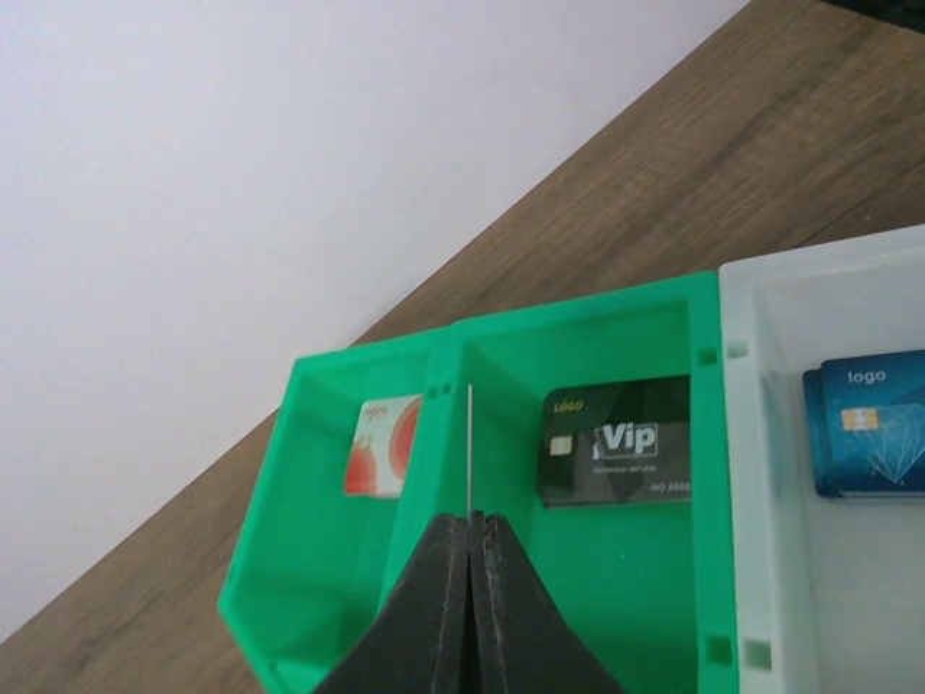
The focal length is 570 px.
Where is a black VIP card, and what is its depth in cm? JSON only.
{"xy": [614, 447], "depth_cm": 26.1}
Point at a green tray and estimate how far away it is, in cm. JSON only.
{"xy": [638, 577], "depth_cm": 24.2}
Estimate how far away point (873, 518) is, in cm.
20.2
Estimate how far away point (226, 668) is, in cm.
37.0
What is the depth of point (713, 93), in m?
0.344
